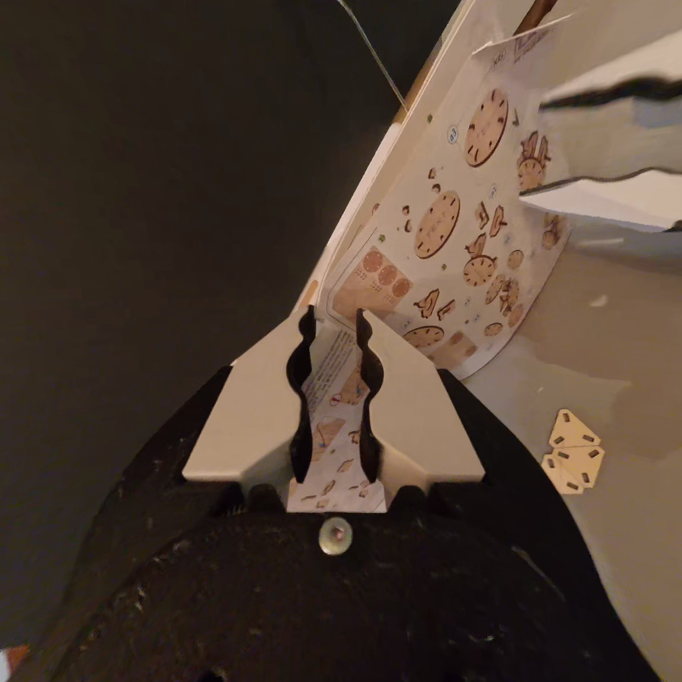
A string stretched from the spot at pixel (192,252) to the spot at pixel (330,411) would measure 110 mm.
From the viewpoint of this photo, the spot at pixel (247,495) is 63 mm away.
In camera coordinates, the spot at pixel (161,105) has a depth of 105 mm.
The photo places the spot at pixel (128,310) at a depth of 122 mm.
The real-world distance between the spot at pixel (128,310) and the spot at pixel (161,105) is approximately 79 mm.
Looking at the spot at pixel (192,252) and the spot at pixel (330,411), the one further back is the spot at pixel (330,411).
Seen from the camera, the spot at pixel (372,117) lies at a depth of 148 mm.
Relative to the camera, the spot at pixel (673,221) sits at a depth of 126 mm.
